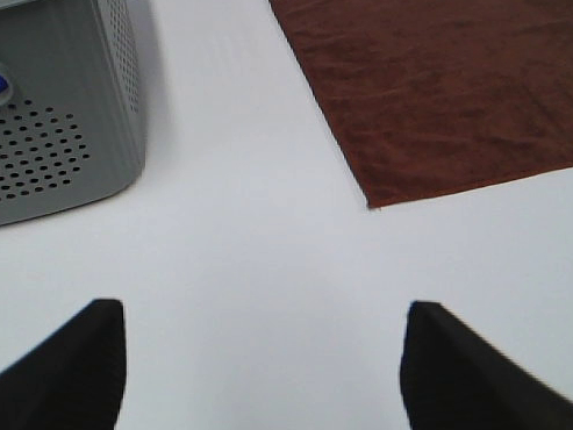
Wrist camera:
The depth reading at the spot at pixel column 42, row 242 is 44.5 centimeters.
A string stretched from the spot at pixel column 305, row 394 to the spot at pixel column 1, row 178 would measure 26.2 centimeters.
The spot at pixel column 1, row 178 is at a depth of 41.1 centimeters.
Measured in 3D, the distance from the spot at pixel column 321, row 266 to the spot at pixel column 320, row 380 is 8.6 centimeters.
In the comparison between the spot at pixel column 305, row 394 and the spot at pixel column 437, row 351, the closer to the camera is the spot at pixel column 437, row 351.
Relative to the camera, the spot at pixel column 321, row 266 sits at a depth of 42.7 centimeters.
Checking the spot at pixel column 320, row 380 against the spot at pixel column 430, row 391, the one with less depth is the spot at pixel column 430, row 391.
